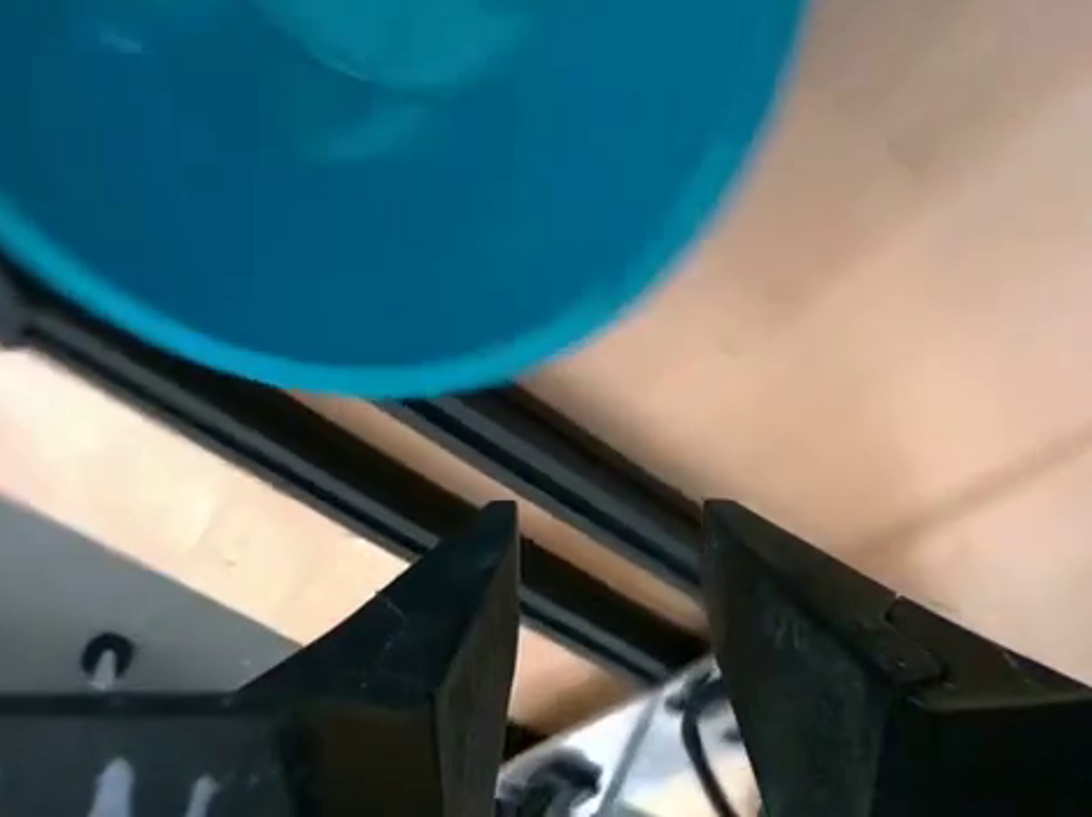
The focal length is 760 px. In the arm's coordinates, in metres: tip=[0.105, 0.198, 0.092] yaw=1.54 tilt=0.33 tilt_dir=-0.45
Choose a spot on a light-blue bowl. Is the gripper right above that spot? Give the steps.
Light-blue bowl: pixel (357, 178)
Going straight down, the gripper lands at: (655, 234)
Gap right in the picture ≈ -0.067 m
Gap up in the picture ≈ 0.022 m
Picture right, in the arm's axes = (cos(yaw), sin(yaw)) = (cos(1.54), sin(1.54)) = (0.031, 1.000)
Picture up, in the arm's axes = (-sin(yaw), cos(yaw)) = (-1.000, 0.031)
Move = gap right × picture right + gap up × picture up = -0.067 × (0.031, 1.000) + 0.022 × (-1.000, 0.031) = (-0.024, -0.066) m
Goal = tip + move = (0.105, 0.198) + (-0.024, -0.066) = (0.081, 0.132) m
Distance to move = √((-0.024)² + (-0.066)²) = 0.070 m
Lined up (within 0.02 m)? 0.070 ≥ 0.02, so no
